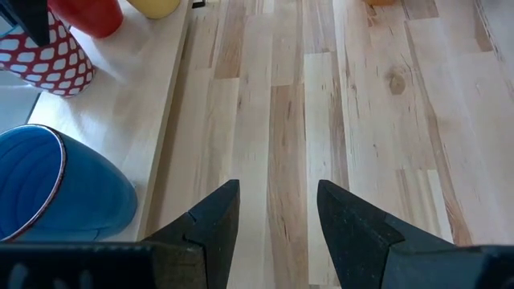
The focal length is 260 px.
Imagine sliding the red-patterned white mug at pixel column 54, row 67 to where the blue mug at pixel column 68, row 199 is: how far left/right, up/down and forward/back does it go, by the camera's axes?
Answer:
right 106 millimetres, down 127 millimetres, back 121 millimetres
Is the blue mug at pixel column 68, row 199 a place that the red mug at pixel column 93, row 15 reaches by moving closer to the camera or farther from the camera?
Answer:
closer
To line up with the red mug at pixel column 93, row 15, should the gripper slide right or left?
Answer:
left
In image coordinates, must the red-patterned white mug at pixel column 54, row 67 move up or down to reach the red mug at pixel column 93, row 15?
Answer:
up
